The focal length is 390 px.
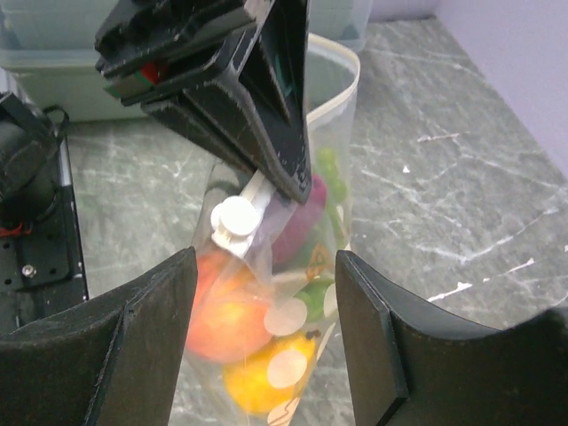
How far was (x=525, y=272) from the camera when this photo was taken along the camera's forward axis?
50.9 cm

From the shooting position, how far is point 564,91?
592 millimetres

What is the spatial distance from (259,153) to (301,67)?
45 mm

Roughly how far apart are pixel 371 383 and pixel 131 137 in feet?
1.575

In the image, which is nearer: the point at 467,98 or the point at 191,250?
the point at 191,250

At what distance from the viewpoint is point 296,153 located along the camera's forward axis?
0.170m

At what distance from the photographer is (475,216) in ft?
1.766

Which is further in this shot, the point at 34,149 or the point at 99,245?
the point at 99,245

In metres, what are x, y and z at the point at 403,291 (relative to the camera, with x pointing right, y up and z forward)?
(0.031, -0.020, 0.100)

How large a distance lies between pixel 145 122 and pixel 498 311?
51.1 cm

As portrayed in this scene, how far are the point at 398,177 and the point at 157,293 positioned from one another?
19.37 inches

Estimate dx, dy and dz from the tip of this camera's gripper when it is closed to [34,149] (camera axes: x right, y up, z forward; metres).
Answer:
(-0.209, 0.073, 0.178)

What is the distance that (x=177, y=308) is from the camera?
0.122 meters

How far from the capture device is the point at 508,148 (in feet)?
2.038

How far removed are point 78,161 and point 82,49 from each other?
0.131 metres

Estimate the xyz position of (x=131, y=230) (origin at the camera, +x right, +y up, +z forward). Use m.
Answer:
(-0.173, -0.020, 0.435)

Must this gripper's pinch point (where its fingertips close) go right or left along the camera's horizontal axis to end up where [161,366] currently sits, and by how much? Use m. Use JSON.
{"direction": "left", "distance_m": 0.027}

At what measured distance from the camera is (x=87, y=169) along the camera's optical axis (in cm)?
46.3

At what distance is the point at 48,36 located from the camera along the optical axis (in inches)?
15.64

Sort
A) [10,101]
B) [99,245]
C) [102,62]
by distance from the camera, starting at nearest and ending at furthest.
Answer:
1. [102,62]
2. [10,101]
3. [99,245]

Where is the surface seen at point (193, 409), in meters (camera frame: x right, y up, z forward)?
(-0.086, -0.185, 0.360)

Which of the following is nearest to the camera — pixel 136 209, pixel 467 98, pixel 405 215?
pixel 136 209

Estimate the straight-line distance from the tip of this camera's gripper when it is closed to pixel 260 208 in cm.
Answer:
2.3

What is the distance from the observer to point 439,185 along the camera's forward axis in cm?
55.6

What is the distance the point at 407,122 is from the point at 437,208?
155 mm

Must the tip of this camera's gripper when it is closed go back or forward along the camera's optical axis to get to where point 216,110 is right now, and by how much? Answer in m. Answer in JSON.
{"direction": "back", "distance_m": 0.018}

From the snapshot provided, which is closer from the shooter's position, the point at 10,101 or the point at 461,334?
the point at 461,334
